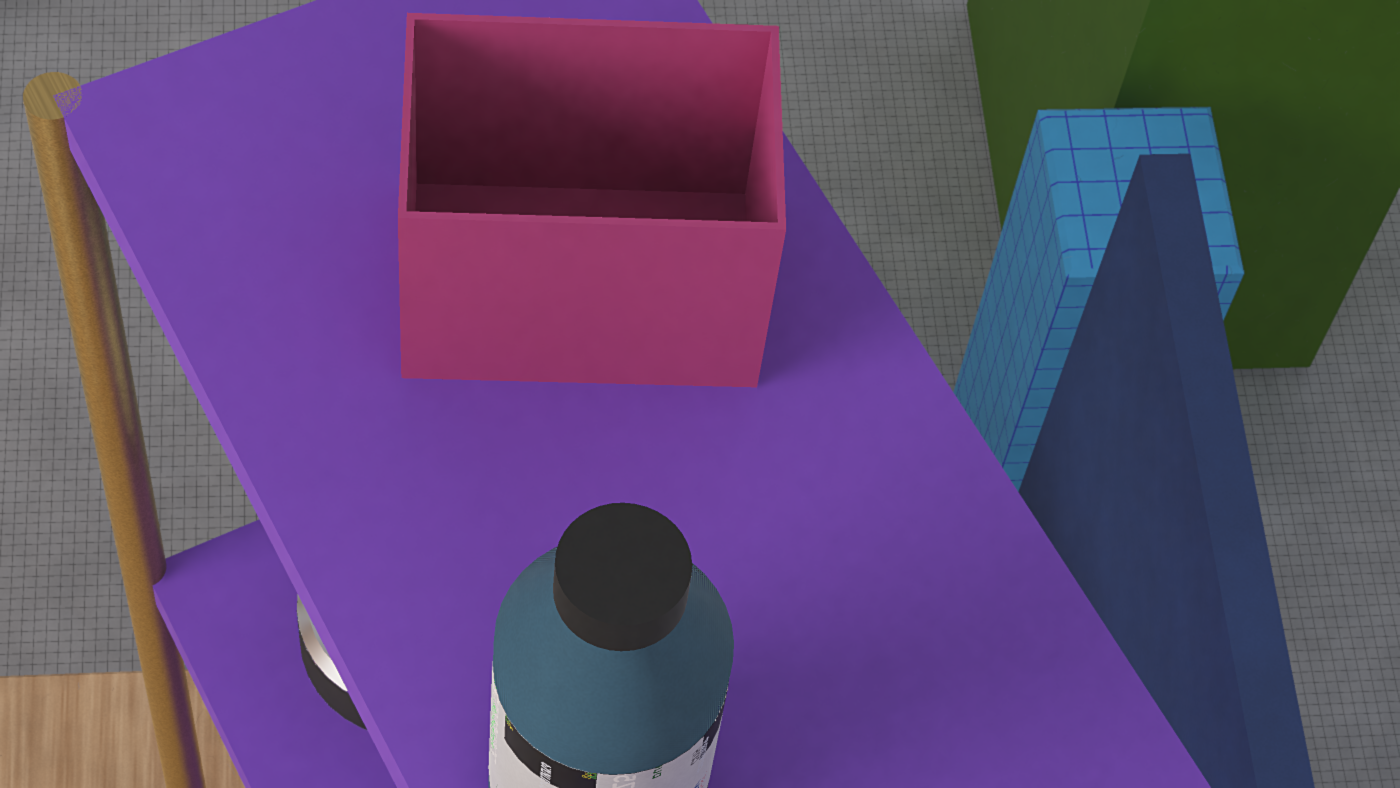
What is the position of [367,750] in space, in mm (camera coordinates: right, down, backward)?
(-122, 131, -1067)

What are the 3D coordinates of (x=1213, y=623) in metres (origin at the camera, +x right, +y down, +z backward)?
(0.183, 0.082, -1.033)

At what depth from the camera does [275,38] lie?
85.6cm

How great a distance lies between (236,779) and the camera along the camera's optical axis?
1.395m

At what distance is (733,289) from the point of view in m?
0.764

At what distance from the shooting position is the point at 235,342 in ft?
2.632

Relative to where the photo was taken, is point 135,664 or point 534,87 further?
point 135,664

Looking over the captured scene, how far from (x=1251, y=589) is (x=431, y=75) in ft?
1.281

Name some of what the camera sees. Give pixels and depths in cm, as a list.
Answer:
- bin (589, 156): 82.0 cm

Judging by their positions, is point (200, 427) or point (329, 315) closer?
point (329, 315)

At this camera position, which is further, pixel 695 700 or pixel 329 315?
pixel 329 315

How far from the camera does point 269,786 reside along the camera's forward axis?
41.62 inches

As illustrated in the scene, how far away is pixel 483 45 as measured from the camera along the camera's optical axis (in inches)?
30.49

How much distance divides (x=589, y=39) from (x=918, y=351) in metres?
0.131

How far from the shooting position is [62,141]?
845mm

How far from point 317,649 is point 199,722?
0.380 metres

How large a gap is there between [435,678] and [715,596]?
116mm

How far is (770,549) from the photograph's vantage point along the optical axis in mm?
782
